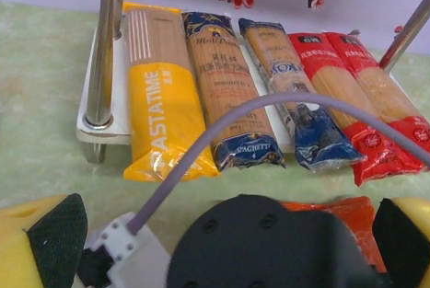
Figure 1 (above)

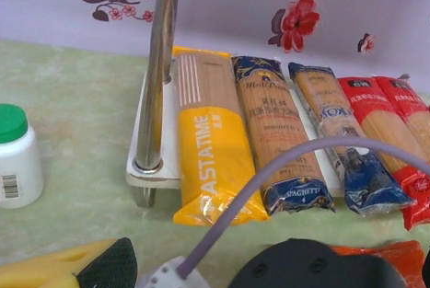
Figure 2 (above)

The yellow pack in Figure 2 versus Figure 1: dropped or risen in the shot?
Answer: dropped
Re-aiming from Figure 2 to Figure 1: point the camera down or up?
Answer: down
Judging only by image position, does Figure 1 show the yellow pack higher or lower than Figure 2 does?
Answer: higher
